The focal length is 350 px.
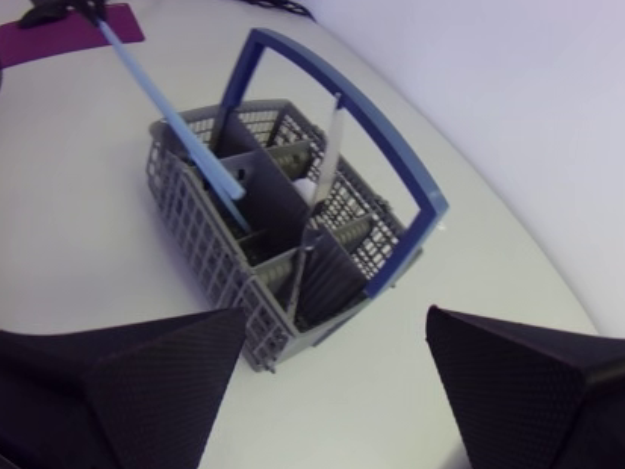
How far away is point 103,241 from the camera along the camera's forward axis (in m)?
0.307

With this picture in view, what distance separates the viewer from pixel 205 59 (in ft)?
1.872

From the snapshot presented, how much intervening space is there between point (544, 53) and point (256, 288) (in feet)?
2.319

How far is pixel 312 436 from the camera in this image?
0.274 m

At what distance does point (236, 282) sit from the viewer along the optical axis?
0.235 metres

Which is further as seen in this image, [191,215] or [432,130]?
[432,130]

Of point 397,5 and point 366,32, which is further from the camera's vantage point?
point 366,32

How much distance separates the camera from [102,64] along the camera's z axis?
0.461 metres

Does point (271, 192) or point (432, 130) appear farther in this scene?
point (432, 130)

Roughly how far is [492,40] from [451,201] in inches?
15.27

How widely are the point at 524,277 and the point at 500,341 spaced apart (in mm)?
596

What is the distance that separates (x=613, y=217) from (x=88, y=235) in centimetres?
86.2

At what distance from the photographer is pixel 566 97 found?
20.00 inches

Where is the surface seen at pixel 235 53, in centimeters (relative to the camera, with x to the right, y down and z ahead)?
(-16.4, -36.7, 62.3)

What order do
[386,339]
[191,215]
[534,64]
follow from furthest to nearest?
[534,64]
[386,339]
[191,215]

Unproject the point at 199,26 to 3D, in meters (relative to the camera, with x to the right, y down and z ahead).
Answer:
(-0.269, -0.469, 0.651)

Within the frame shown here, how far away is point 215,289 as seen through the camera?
27.3cm

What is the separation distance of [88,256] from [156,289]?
8.1cm

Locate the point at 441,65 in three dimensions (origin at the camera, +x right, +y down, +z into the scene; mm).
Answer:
(298, -399, 701)

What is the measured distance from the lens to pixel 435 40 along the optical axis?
0.685 m

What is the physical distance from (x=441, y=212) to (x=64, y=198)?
37.5 cm

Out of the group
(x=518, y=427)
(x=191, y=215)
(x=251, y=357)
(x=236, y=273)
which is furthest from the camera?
(x=251, y=357)

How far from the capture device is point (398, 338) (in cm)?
37.4
